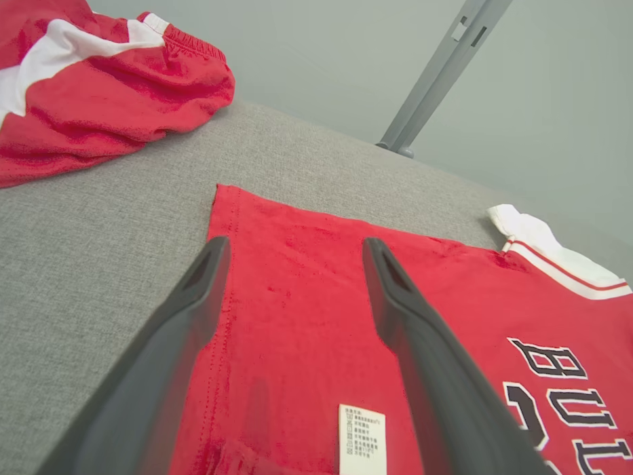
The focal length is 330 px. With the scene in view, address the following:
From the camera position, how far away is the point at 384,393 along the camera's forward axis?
179 millimetres

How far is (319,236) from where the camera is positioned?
23.8 cm

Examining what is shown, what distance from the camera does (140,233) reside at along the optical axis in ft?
0.615

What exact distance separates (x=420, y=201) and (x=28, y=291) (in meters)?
0.311

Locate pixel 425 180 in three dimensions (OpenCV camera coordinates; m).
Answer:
(0.117, -0.062, 0.370)

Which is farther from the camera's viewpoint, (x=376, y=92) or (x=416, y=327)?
(x=376, y=92)

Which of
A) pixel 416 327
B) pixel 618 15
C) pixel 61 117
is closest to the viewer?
pixel 416 327

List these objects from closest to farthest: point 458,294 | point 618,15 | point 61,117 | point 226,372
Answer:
point 226,372 → point 61,117 → point 458,294 → point 618,15

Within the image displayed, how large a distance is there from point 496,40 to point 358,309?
22.83 inches

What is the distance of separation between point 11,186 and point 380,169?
303 mm

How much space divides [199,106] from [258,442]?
0.829ft

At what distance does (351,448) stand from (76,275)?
6.25 inches

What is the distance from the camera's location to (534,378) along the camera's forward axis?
0.783 feet

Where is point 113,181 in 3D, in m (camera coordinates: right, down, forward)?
(-0.132, -0.037, 0.204)

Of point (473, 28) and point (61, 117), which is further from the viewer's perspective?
point (473, 28)

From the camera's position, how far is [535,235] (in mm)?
336

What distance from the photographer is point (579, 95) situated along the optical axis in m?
0.628

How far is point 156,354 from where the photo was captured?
2.59 inches

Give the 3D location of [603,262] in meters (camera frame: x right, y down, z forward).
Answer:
(0.337, 0.029, 0.412)

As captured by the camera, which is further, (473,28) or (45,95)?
(473,28)

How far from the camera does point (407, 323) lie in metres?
0.081

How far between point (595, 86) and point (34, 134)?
2.713 ft

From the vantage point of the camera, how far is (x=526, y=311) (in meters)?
0.280
